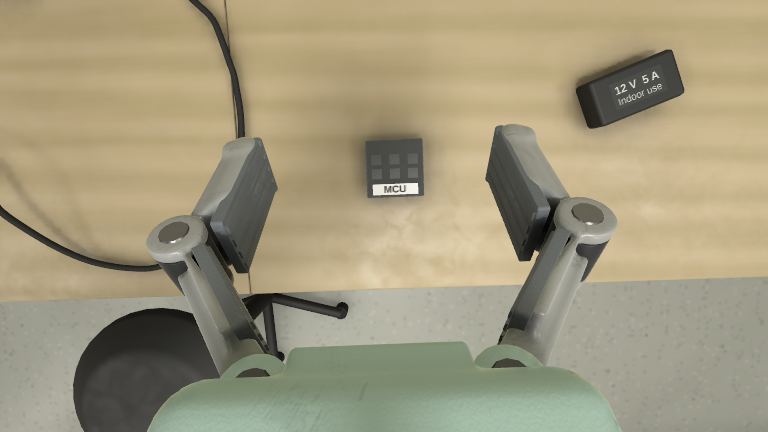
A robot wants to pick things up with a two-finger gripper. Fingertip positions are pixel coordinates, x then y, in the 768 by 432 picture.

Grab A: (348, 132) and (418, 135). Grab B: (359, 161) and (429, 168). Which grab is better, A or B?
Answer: B

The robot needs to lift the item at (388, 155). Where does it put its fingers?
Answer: [[359, 169], [430, 167]]

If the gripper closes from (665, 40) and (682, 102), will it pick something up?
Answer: No

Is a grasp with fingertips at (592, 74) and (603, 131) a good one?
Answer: Yes

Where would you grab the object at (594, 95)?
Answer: [[612, 62], [631, 122]]

